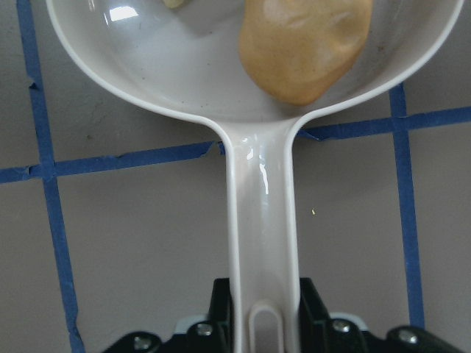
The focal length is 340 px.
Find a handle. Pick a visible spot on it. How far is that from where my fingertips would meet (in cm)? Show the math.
Where the fingertips would meet: pixel (262, 299), depth ≈ 16.0 cm
Handle: pixel (260, 193), depth ≈ 14.3 cm
Ahead = object depth - fingertip depth = 14.3 - 16.0 = -1.7 cm
Right of the fingertips ≈ -0.2 cm
Down from the fingertips ≈ -5.1 cm
Straight-line distance = √(ahead² + right² + down²) = √((-1.7)² + (-0.2)² + (-5.1)²) = 5.4 cm
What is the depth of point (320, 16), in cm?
16.1
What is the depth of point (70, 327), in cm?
24.2
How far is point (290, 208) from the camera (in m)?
0.14
